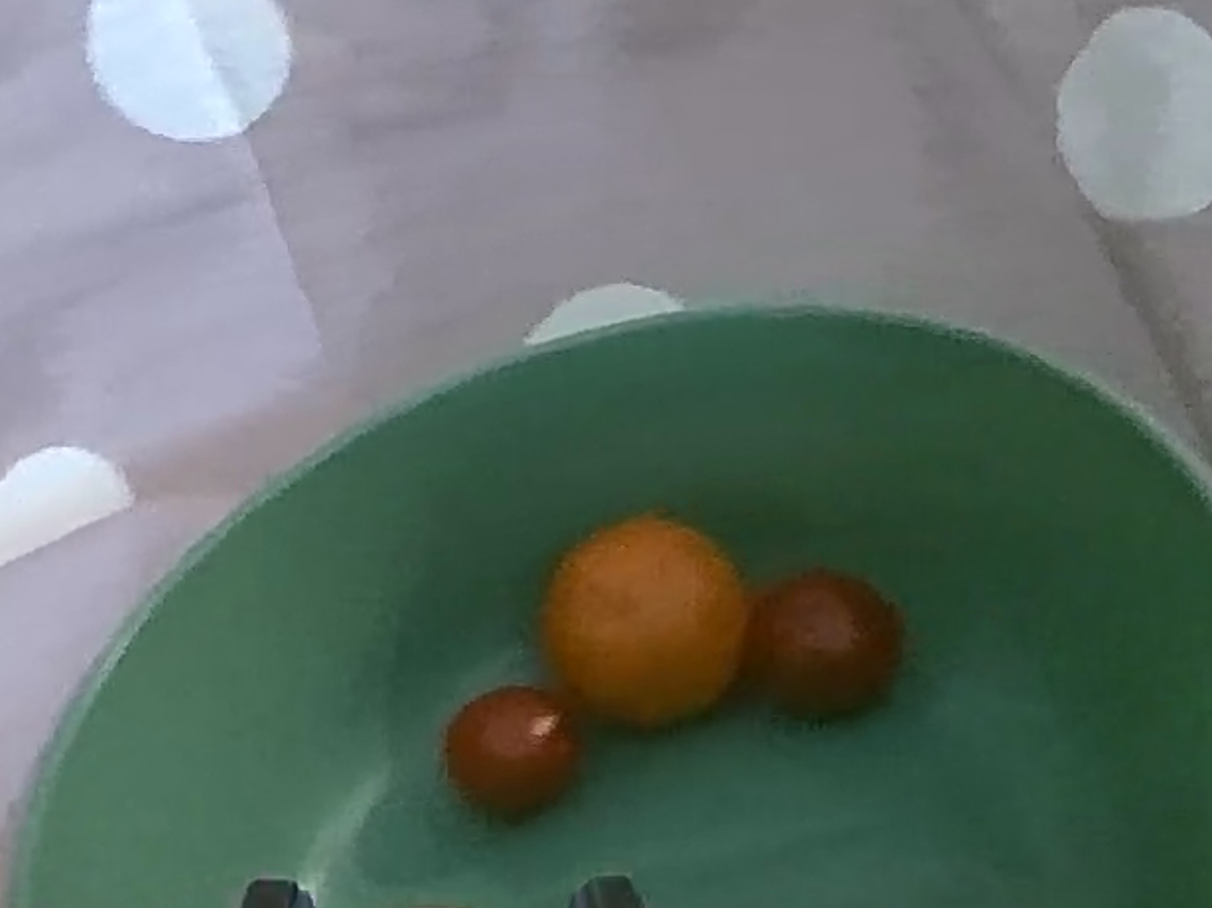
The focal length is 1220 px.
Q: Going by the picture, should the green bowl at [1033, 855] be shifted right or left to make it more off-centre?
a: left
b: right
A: b: right
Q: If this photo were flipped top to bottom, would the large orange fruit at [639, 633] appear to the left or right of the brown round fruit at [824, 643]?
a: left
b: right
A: a: left
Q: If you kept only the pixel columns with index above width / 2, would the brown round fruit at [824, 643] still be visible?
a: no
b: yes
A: b: yes
